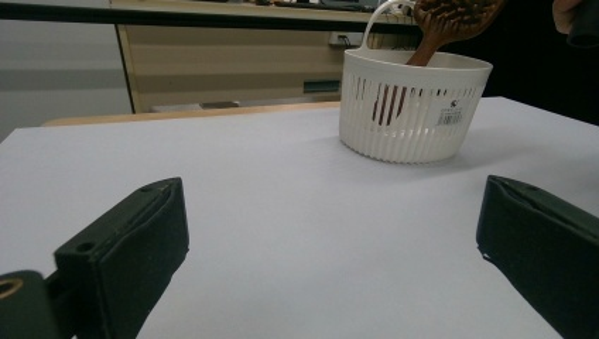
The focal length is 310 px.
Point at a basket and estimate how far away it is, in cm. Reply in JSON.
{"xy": [413, 106], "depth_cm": 29.4}
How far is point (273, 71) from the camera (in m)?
1.484
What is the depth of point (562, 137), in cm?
43.6
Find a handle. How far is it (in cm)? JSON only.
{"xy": [423, 54], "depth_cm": 34.6}
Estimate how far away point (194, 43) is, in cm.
127.9
